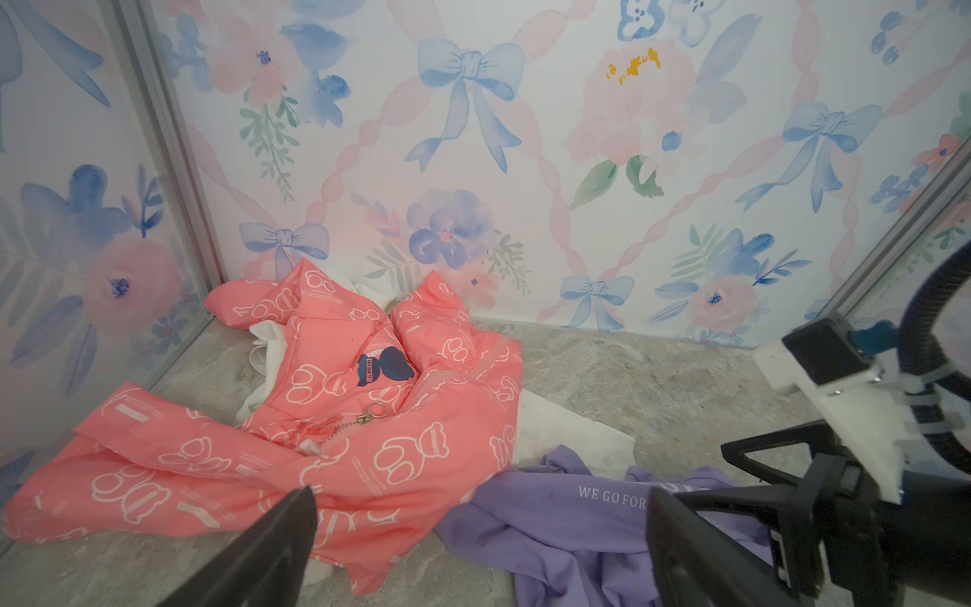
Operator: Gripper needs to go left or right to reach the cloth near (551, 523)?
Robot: right
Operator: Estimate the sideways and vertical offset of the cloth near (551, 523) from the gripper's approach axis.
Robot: right by 77 millimetres; down by 246 millimetres
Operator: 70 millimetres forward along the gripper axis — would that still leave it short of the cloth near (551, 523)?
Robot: yes
